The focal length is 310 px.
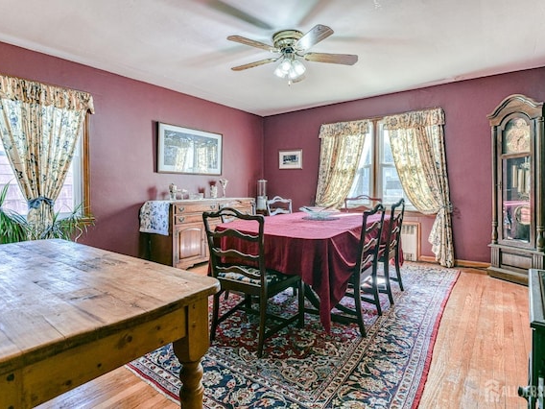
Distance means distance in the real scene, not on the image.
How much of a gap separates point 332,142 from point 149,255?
3.30m

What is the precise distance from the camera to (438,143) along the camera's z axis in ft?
13.8

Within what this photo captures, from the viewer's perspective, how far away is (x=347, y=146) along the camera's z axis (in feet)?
16.6

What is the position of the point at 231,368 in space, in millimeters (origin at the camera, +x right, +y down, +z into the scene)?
(-239, 965, 1851)

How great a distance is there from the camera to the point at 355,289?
87.1 inches

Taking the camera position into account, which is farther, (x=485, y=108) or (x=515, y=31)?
(x=485, y=108)

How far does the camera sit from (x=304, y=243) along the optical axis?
202 centimetres

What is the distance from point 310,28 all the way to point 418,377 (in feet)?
9.00

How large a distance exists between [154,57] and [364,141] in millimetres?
3170

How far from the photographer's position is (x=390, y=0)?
2.30 metres

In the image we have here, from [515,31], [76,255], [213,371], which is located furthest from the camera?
[515,31]

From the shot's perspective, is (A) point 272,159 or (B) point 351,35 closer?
(B) point 351,35

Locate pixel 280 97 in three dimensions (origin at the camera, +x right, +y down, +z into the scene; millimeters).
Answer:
(130, -1670, 4885)

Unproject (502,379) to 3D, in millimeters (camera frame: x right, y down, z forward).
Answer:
(1246, 949, 1668)

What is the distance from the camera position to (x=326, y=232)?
2.24 meters

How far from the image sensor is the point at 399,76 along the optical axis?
390 cm

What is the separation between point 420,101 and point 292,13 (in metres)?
2.72

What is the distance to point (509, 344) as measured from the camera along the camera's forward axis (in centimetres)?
205

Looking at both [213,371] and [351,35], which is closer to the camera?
[213,371]

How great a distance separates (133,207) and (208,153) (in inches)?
58.8

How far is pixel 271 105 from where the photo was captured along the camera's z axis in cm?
537

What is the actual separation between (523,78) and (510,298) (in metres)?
2.61

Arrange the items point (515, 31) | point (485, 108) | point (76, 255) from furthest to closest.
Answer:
1. point (485, 108)
2. point (515, 31)
3. point (76, 255)
